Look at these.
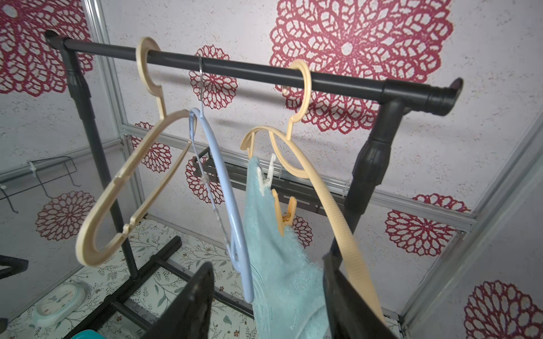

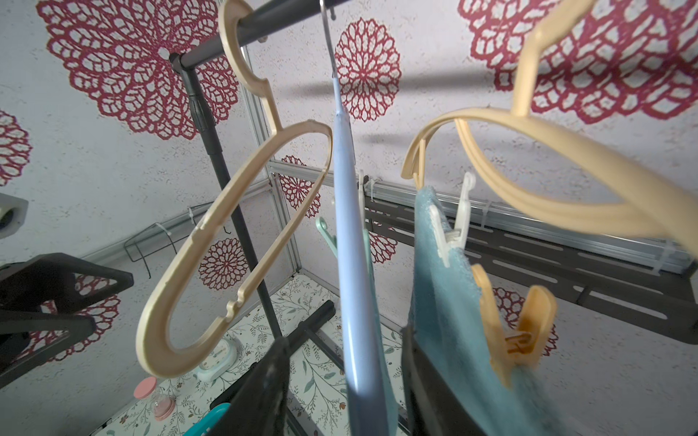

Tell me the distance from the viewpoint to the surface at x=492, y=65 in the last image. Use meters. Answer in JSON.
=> {"answer_m": 0.348}
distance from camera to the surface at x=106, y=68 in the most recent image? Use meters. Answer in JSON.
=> {"answer_m": 0.525}
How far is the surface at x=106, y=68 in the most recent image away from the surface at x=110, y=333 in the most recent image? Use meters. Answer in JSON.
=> {"answer_m": 0.602}
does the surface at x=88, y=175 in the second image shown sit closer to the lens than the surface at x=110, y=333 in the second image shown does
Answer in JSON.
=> {"answer": true}
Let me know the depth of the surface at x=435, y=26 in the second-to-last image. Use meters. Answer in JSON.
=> {"answer_m": 0.378}
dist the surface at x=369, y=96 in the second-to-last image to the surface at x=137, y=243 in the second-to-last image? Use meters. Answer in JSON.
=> {"answer_m": 0.985}
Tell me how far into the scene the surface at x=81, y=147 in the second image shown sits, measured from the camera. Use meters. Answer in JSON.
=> {"answer_m": 0.524}
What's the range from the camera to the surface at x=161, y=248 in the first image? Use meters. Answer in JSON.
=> {"answer_m": 0.800}
